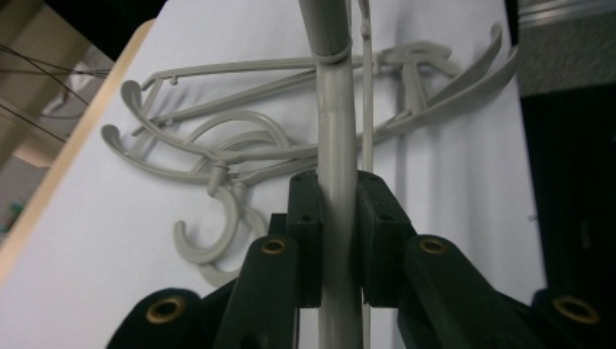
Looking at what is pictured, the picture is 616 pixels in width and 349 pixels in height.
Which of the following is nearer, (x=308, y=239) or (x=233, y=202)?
(x=308, y=239)

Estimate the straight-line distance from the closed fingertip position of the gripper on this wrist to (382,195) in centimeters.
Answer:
2.5

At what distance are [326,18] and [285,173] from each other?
0.177m

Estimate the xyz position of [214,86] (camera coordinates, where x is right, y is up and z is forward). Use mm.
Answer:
(-107, 102, 366)

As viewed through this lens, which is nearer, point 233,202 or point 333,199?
point 333,199

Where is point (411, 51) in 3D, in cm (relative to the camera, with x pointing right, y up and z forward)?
(8.2, 9.5, 24.4)

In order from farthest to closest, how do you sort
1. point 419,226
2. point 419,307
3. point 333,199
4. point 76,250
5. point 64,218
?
1. point 64,218
2. point 76,250
3. point 419,226
4. point 333,199
5. point 419,307

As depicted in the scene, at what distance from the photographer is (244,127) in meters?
0.314

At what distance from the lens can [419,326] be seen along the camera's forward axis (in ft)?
0.217

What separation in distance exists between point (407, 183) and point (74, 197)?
381 mm

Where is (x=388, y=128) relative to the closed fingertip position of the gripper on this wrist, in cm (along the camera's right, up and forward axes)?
(5.1, 4.0, 12.3)

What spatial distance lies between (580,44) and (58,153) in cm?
209.0

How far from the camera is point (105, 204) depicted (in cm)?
34.3

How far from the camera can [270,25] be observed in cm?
37.6

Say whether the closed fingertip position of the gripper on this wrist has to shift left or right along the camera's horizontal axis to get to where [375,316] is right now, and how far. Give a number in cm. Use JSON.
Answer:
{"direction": "right", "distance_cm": 3.1}

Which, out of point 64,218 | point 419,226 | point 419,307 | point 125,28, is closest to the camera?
point 419,307

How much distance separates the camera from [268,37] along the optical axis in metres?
0.368

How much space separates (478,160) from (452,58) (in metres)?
0.096

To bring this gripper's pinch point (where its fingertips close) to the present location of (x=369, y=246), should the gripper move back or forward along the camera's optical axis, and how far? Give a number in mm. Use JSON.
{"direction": "back", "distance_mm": 33}

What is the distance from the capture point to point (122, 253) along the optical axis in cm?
29.6

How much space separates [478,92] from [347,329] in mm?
202

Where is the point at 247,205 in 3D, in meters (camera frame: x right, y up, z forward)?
(-0.049, -0.027, 0.264)

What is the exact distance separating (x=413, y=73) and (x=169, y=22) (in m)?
0.426

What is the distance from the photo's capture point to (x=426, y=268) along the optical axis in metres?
0.063

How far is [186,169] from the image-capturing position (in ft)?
1.040

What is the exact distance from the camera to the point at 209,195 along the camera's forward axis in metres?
0.262

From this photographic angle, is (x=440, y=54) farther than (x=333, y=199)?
Yes
